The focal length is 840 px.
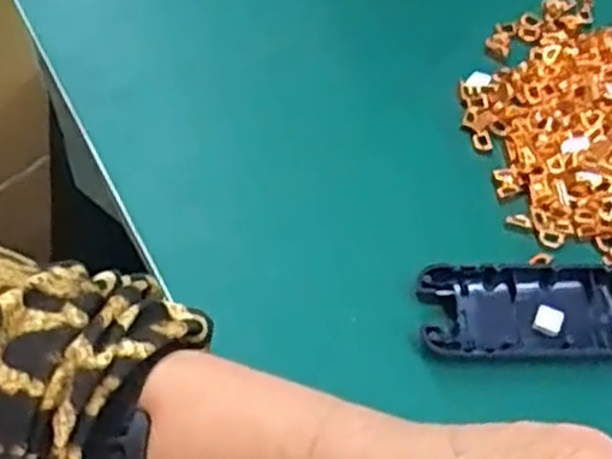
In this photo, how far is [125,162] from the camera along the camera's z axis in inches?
16.77

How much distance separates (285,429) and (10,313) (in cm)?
9.9

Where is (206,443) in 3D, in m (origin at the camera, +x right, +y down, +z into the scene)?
(-0.030, 0.065, 0.255)

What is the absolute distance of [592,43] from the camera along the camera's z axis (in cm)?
45.9

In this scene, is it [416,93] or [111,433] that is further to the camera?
[416,93]

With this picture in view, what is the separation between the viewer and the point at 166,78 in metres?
0.449

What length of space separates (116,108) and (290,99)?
9.1 centimetres

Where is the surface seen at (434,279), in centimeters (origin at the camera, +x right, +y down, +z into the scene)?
(5.8, 2.2, 37.8)

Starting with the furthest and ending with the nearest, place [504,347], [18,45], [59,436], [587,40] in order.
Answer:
[587,40]
[18,45]
[504,347]
[59,436]

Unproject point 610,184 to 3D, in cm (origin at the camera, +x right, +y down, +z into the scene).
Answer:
(14.9, -2.2, 40.9)

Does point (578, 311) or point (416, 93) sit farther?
point (416, 93)

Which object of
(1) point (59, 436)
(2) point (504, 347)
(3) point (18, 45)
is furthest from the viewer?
(3) point (18, 45)

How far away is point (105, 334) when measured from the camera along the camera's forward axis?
0.270 m

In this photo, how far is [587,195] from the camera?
0.408 meters

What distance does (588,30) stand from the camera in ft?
1.554

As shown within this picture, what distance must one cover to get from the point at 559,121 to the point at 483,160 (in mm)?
44

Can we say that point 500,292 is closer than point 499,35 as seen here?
Yes

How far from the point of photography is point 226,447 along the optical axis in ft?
0.831

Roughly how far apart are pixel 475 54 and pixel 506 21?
32mm

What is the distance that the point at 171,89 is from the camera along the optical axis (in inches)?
17.60

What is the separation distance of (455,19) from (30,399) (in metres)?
0.323

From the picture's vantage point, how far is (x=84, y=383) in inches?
10.21
